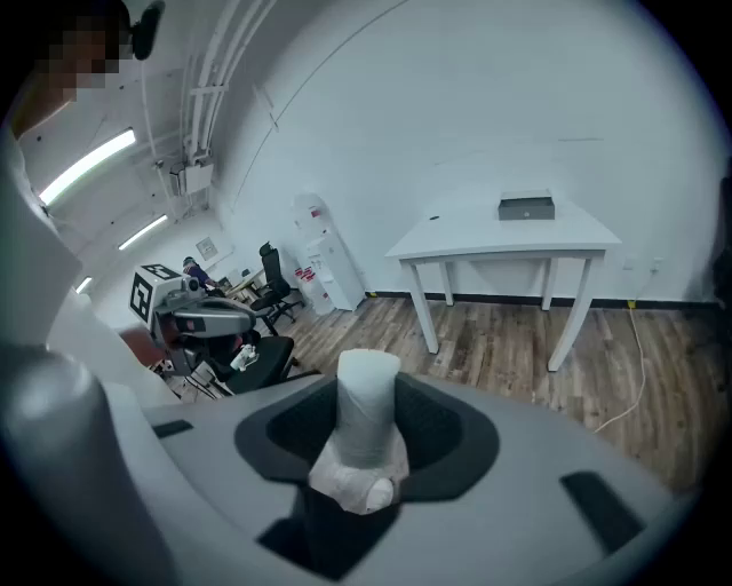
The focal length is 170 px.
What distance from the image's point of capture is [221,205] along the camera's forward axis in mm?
2446

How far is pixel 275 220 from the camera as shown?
6.051 ft

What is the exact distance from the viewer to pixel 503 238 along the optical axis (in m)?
0.458

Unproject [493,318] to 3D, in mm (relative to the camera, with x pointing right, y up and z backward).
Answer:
(825, -182, -972)

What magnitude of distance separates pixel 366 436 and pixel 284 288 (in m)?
2.070

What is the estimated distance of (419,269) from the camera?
124.8 centimetres

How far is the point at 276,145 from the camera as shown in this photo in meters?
1.184

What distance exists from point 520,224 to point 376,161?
88.1 cm

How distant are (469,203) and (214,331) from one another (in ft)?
3.754

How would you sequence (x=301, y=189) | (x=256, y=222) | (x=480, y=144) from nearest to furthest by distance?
(x=480, y=144) < (x=301, y=189) < (x=256, y=222)

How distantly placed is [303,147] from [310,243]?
2.594 feet

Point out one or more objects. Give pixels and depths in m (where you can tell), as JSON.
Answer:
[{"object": "white roll", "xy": [368, 383], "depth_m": 0.102}, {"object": "counter", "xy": [482, 243], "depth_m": 0.487}, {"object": "box", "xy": [526, 207]}]

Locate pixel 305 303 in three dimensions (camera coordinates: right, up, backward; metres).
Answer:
(-0.794, -0.171, -2.195)

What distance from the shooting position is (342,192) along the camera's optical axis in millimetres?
1204

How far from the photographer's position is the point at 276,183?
58.06 inches

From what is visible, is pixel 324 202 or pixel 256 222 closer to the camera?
pixel 324 202

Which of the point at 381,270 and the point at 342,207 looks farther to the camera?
the point at 381,270

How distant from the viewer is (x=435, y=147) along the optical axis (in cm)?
73.1
